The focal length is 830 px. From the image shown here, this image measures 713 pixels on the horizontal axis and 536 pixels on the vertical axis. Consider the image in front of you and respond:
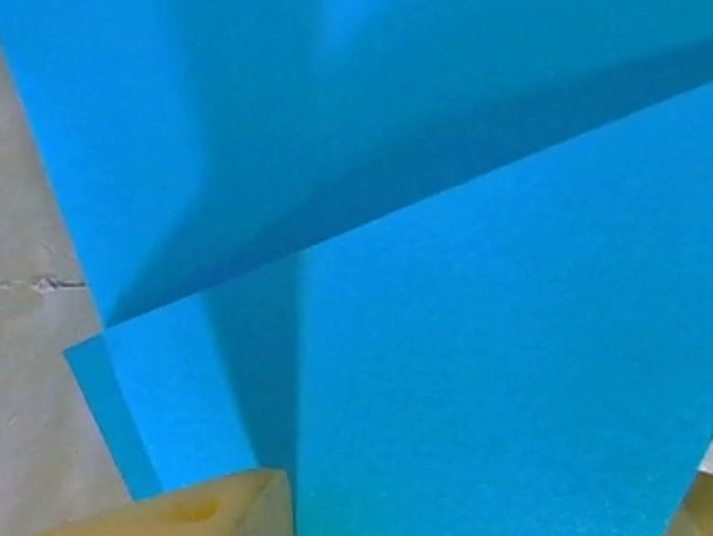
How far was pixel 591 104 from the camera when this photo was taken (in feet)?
0.242

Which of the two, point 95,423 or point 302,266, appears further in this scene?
point 95,423

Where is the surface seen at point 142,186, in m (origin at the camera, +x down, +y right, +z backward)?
(-0.010, -0.026, -0.106)

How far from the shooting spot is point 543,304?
0.260ft

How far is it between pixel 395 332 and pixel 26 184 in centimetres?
5.9

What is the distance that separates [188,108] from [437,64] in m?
0.033

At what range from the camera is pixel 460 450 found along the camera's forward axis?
0.087 metres

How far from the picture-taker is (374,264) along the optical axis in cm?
8.6

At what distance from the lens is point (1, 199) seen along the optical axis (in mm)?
116

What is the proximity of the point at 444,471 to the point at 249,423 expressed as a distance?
23 mm

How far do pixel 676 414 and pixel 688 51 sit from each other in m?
0.034

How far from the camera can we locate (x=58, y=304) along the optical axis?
118 mm

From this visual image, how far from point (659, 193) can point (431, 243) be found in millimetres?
23

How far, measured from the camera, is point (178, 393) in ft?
0.341

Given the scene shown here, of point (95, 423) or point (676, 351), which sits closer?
point (676, 351)

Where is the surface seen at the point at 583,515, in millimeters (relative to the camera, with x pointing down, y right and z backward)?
(25, 23, -85)

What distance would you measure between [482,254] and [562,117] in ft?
0.050

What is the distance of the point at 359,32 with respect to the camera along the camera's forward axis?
0.086m

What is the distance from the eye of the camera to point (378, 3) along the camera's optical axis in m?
0.085

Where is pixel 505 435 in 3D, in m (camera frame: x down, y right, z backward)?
(0.017, 0.015, -0.085)

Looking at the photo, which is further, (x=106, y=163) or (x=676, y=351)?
(x=106, y=163)
